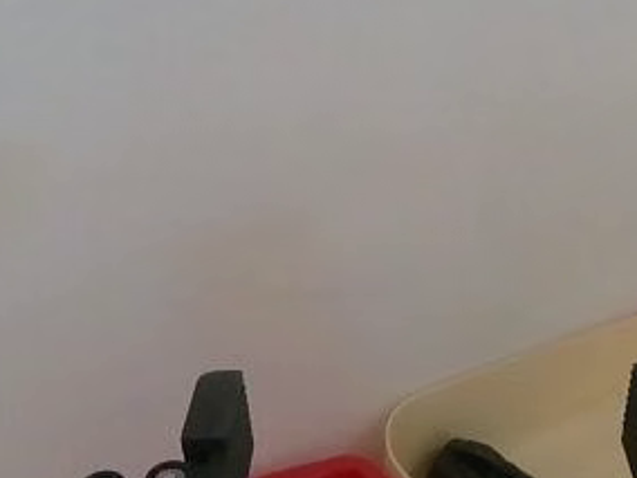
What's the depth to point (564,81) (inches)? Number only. 19.2
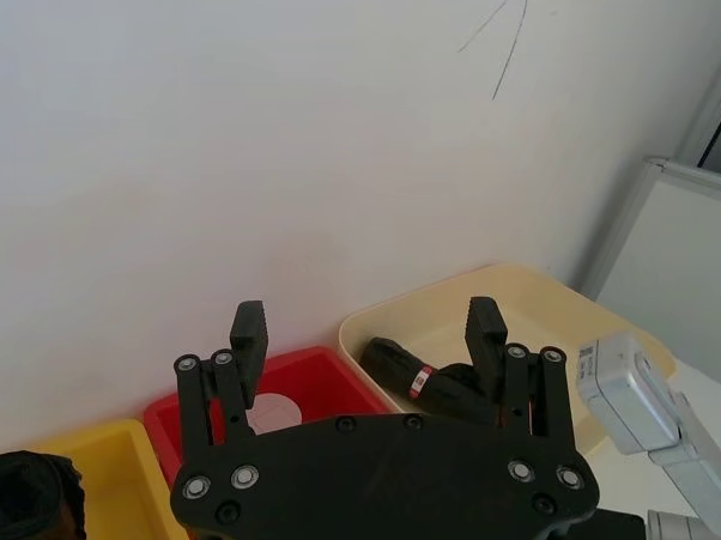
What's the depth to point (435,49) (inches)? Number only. 16.6
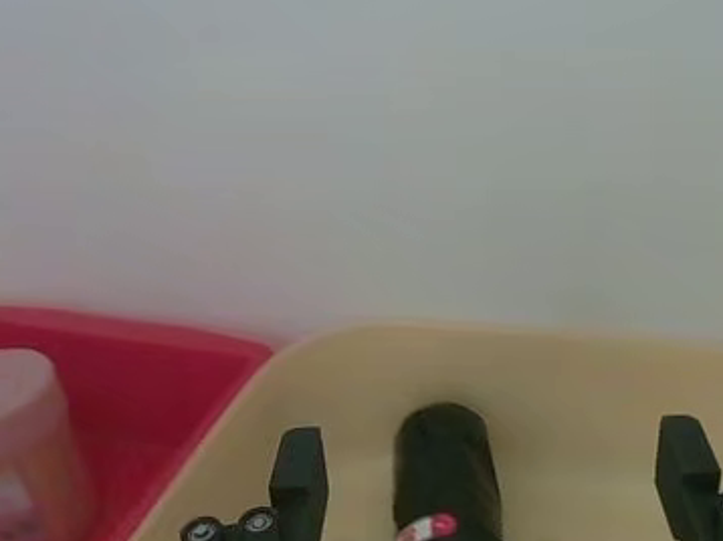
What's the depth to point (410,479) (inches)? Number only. 12.9
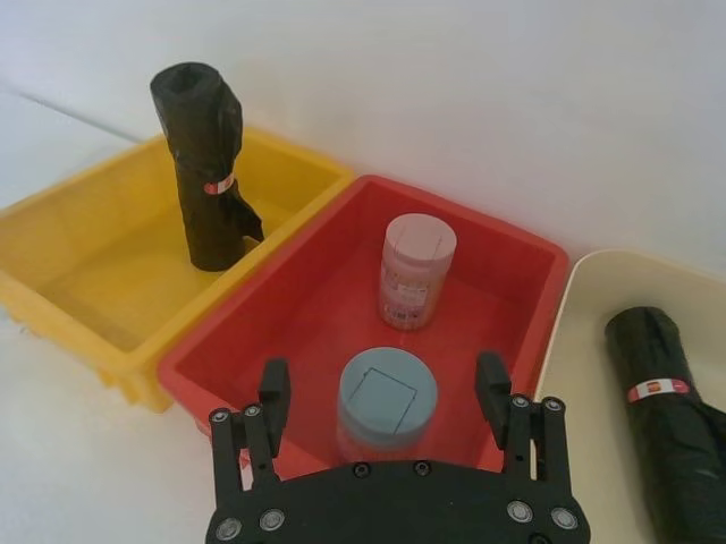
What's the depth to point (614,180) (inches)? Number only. 12.6
